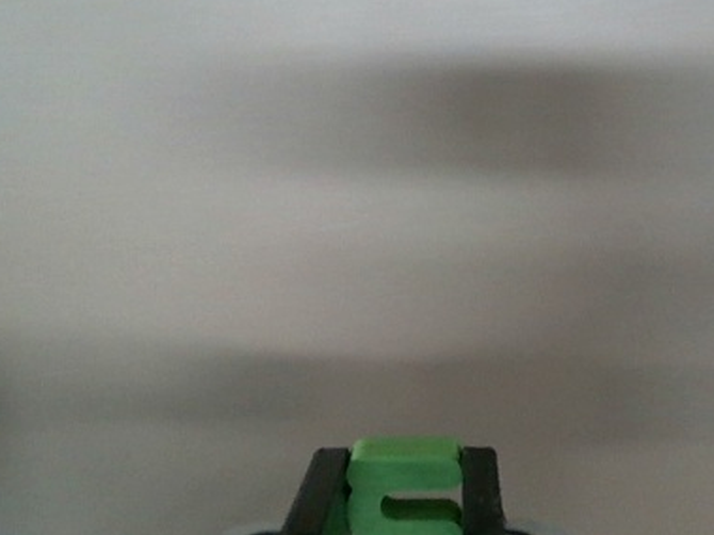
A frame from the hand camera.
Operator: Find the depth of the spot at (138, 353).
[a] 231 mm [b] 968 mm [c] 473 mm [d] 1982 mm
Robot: a
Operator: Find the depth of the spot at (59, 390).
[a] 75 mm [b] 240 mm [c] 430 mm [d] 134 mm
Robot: b
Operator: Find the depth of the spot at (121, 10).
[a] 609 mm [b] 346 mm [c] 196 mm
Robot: c
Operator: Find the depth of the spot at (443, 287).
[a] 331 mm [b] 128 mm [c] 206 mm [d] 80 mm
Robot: c
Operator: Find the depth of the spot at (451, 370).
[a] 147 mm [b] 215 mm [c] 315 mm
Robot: b
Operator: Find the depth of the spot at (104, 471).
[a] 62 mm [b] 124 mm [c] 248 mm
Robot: c
